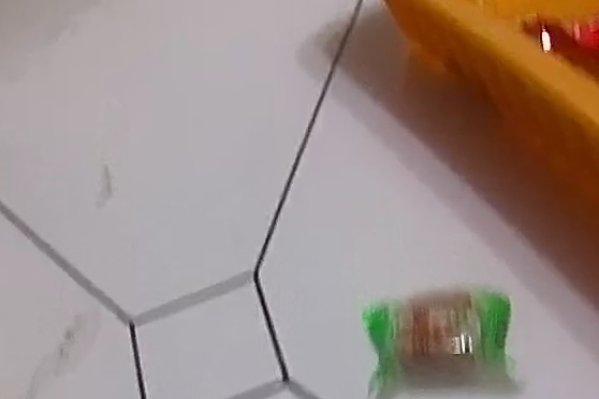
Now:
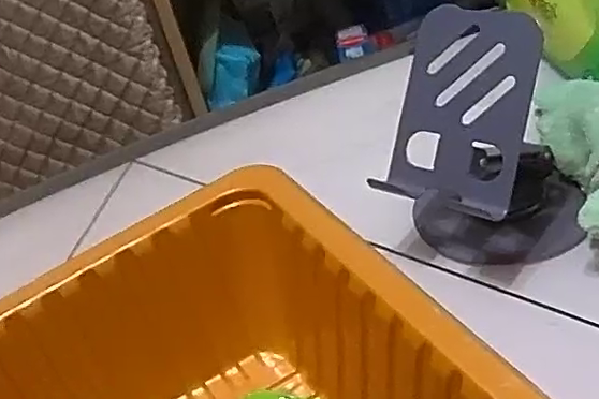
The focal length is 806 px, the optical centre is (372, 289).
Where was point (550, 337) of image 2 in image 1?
out of view
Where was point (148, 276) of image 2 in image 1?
out of view
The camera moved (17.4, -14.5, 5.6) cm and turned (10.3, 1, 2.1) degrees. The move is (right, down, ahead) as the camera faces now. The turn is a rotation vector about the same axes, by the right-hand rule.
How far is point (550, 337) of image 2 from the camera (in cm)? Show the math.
In image 1: out of view, so can't triangulate
Depth ≈ 30.3 cm
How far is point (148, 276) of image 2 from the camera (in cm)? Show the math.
In image 1: out of view, so can't triangulate
Depth ≈ 29.6 cm
